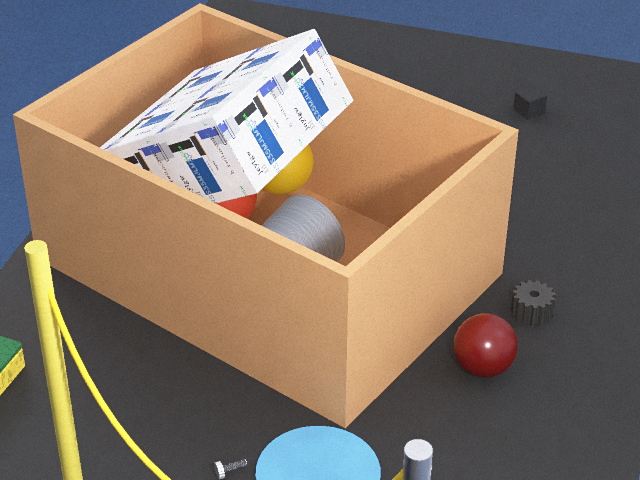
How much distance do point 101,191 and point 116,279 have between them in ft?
0.33

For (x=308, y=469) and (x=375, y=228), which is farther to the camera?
(x=375, y=228)

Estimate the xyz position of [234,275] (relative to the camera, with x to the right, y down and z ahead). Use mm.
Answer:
(-73, 30, 1181)

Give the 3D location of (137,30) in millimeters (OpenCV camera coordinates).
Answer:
(-416, -478, 3159)

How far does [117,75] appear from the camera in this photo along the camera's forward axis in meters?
1.35

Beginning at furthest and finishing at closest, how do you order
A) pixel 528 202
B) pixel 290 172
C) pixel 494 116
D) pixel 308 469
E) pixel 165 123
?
pixel 494 116, pixel 528 202, pixel 290 172, pixel 165 123, pixel 308 469

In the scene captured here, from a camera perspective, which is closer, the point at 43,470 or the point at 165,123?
the point at 43,470

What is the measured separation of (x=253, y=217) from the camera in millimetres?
1420

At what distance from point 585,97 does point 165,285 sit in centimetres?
60.4

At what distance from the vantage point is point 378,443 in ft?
3.88

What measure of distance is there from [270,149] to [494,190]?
0.21 metres

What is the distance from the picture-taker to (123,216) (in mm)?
1239

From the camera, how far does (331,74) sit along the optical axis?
4.193ft

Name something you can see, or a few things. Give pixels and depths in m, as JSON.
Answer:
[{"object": "bolt", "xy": [228, 467], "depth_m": 1.147}, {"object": "box", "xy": [237, 119], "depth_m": 1.184}]

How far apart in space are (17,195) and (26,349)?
4.747ft

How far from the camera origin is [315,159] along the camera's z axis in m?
1.43

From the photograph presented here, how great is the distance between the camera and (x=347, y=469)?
1.15m

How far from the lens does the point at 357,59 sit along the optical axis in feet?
5.47
